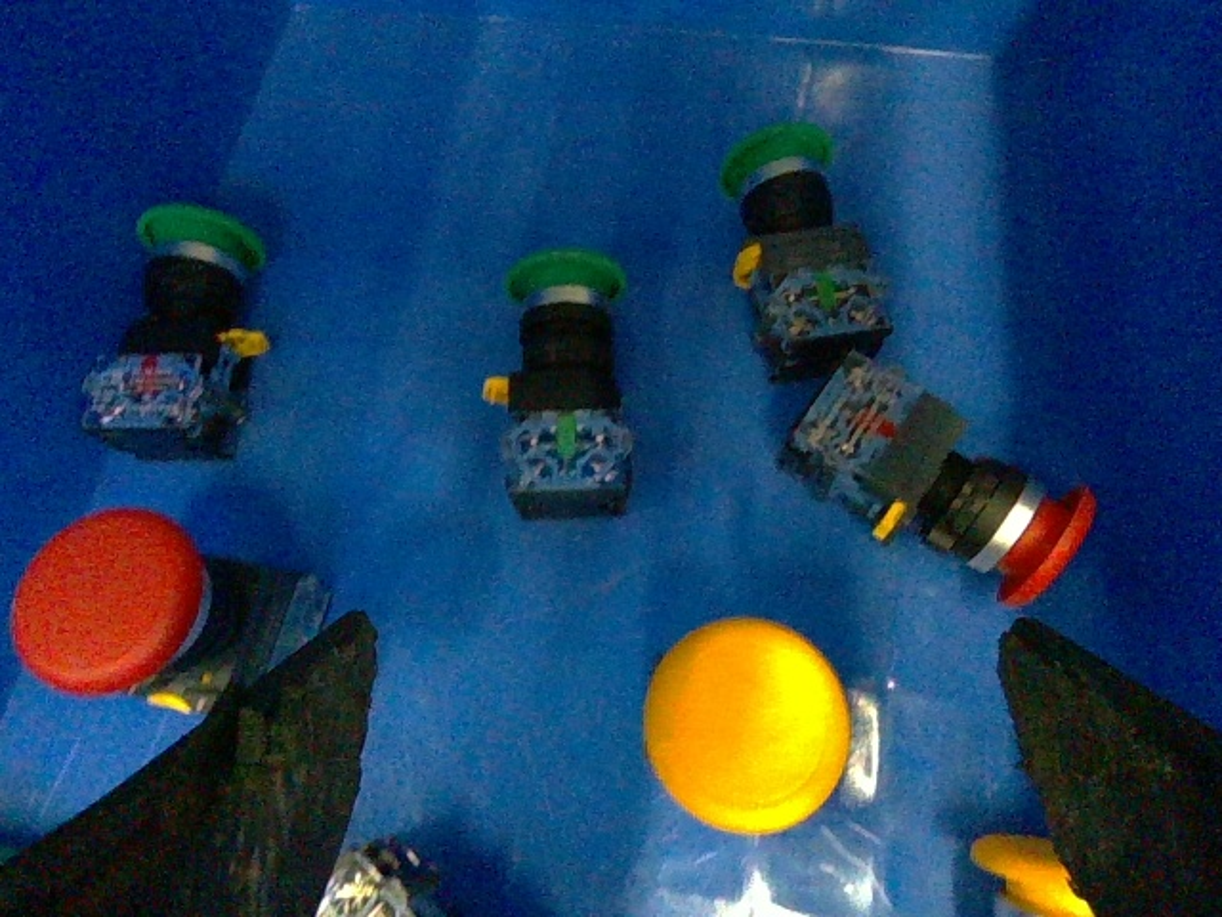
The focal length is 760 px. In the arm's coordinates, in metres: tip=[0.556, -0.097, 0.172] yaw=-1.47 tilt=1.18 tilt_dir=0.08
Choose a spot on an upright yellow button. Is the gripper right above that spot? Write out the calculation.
Upright yellow button: pixel (745, 723)
Going straight down, the gripper lands at: (611, 832)
Offset right in the picture ≈ 0.021 m
Offset up in the picture ≈ 0.004 m
Picture right, in the arm's axes = (cos(yaw), sin(yaw)) = (cos(-1.47), sin(-1.47)) = (0.101, -0.995)
Picture up, in the arm's axes = (-sin(yaw), cos(yaw)) = (0.995, 0.101)
Move = offset right × picture right + offset up × picture up = 0.021 × (0.101, -0.995) + 0.004 × (0.995, 0.101) = (0.006, -0.020) m
Goal = tip + move = (0.556, -0.097) + (0.006, -0.020) = (0.562, -0.117) m
Distance to move = √(0.006² + (-0.020)²) = 0.021 m
Lined up (within 0.02 m)? 0.021 ≥ 0.02, so no
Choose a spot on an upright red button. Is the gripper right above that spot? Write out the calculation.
Upright red button: pixel (105, 600)
Going straight down, the gripper lands at: (611, 832)
Offset right in the picture ≈ -0.110 m
Offset up in the picture ≈ 0.027 m
Picture right, in the arm's axes = (cos(yaw), sin(yaw)) = (cos(-1.47), sin(-1.47)) = (0.101, -0.995)
Picture up, in the arm's axes = (-sin(yaw), cos(yaw)) = (0.995, 0.101)
Move = offset right × picture right + offset up × picture up = -0.110 × (0.101, -0.995) + 0.027 × (0.995, 0.101) = (0.016, 0.112) m
Goal = tip + move = (0.556, -0.097) + (0.016, 0.112) = (0.572, 0.015) m
Distance to move = √(0.016² + 0.112²) = 0.113 m
Lined up (within 0.02 m)? 0.113 ≥ 0.02, so no
